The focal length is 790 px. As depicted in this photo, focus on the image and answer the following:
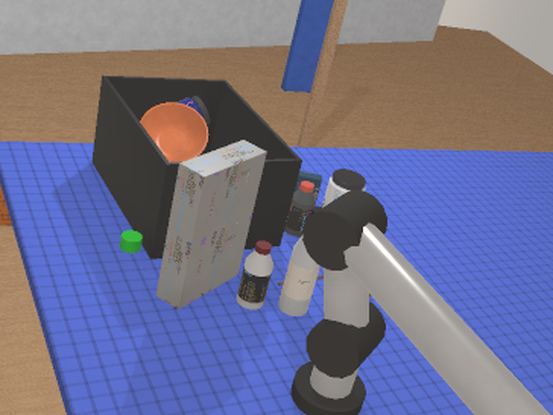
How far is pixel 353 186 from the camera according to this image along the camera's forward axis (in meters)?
1.82

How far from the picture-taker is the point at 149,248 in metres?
1.65

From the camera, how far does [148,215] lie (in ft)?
5.39

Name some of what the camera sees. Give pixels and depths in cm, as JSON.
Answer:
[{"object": "bottle", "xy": [300, 209], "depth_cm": 180.7}, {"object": "box", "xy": [208, 221], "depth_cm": 146.3}, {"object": "bowl", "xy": [176, 131], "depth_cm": 176.4}]

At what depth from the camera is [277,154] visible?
1761mm

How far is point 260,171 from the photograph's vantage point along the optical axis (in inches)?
60.46

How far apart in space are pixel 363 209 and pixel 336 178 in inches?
23.96

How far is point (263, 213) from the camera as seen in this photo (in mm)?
1718

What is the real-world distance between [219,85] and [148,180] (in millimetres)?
431

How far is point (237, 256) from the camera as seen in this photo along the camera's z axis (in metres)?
1.62

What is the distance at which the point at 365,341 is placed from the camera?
4.193ft

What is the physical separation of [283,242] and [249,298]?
0.28 metres

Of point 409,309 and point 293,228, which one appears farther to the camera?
point 293,228

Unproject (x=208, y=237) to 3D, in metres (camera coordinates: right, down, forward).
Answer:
(-0.123, 0.057, 1.492)

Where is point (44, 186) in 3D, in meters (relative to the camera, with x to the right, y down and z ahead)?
(-0.499, -0.045, 1.801)

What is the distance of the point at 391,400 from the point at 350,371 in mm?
190
